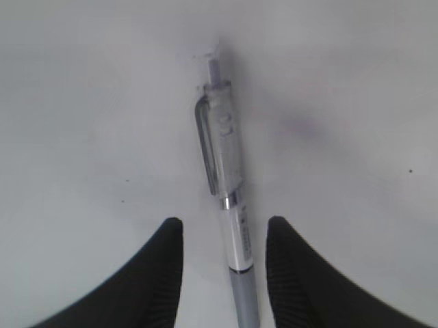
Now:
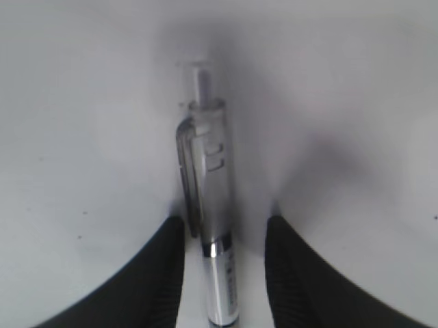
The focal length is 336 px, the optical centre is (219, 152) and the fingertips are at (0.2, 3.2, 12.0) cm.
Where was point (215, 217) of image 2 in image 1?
[228, 175]
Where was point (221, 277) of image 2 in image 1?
[236, 225]
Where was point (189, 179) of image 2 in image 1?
[206, 144]
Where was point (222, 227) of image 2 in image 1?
[234, 183]
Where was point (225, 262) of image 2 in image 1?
[239, 212]
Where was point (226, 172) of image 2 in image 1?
[235, 138]
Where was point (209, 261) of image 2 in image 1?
[225, 212]
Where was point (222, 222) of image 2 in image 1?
[234, 179]
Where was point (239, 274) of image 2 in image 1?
[251, 225]
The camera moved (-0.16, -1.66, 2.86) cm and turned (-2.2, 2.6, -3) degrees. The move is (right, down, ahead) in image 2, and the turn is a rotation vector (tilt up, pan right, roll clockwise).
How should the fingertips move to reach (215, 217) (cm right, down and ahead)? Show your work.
Match in image 1: (228, 175)
Lens distortion: small
Corrected for the turn = (228, 175) rotated by (2.2, -2.6, 3) degrees = (212, 162)
Shift in y = 162 − 217 = -55 px
Pixels from centre = 162 − 152 = 10 px
Depth = (focal length × move down − pixels from centre × move ahead) ÷ shift = (336 × (-1.66) − 10 × 2.86) ÷ (-55) = (-557.76 − 28.6) ÷ (-55) = -586.36 ÷ (-55) = 10.7 cm
Right of the camera = (x − centre x) × depth ÷ focal length = (215 − 219) × 10.7 ÷ 336 = -0.1 cm
Down from the camera = (y − centre y) × depth ÷ focal length = (217 − 152) × 10.7 ÷ 336 = 2.1 cm
Offset = (right, down, depth) − fingertips = (-0.1, 2.1, 10.7) − (0.2, 3.2, 12.0) = (-0.3, -1.1, -1.3) cm
Between the fingers? maybe
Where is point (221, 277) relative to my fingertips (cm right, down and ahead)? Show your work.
Match in image 1: (236, 225)
Lens distortion: small
Corrected for the turn = (236, 225) rotated by (2.2, -2.6, 3) degrees = (217, 212)
Shift in y = 212 − 277 = -65 px
Pixels from centre = 212 − 152 = 60 px
Depth = (focal length × move down − pixels from centre × move ahead) ÷ shift = (336 × (-1.66) − 60 × 2.86) ÷ (-65) = (-557.76 − 171.6) ÷ (-65) = -729.36 ÷ (-65) = 11.2 cm
Right of the camera = (x − centre x) × depth ÷ focal length = (221 − 219) × 11.2 ÷ 336 = 0.1 cm
Down from the camera = (y − centre y) × depth ÷ focal length = (277 − 152) × 11.2 ÷ 336 = 4.2 cm
Offset = (right, down, depth) − fingertips = (0.1, 4.2, 11.2) − (0.2, 3.2, 12.0) = (-0.1, 1.0, -0.8) cm
Between the fingers? yes
